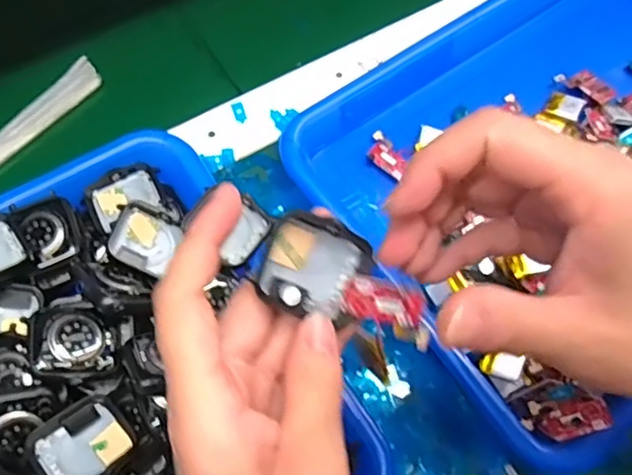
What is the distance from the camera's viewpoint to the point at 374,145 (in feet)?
1.273

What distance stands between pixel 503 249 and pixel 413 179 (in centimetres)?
7.5

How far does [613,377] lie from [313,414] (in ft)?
0.325

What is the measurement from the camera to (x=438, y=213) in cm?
23.6

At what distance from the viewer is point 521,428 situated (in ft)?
1.009

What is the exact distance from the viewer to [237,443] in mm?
185

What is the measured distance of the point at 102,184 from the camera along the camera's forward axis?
34.6 cm

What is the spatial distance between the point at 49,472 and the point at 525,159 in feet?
0.766

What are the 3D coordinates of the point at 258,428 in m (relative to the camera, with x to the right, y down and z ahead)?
(-0.019, 0.063, 0.194)

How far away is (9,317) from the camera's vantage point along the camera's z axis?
0.306 meters

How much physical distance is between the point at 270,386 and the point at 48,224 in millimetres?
167

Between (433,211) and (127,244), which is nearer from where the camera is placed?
(433,211)

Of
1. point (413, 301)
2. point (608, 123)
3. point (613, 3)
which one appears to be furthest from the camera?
point (613, 3)

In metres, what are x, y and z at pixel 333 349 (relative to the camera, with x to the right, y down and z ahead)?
(0.006, 0.042, 0.219)

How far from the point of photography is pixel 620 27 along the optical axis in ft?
1.511

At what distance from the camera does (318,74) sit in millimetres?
420

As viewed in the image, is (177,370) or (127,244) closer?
(177,370)

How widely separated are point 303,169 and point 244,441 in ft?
0.658

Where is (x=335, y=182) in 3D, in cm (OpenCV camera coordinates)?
(1.1, -3.3, 37.6)

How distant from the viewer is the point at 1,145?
371 millimetres

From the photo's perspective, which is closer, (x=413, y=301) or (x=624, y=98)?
(x=413, y=301)

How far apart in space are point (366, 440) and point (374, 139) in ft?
0.621

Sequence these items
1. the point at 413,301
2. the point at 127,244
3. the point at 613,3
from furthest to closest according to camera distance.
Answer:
the point at 613,3 → the point at 127,244 → the point at 413,301
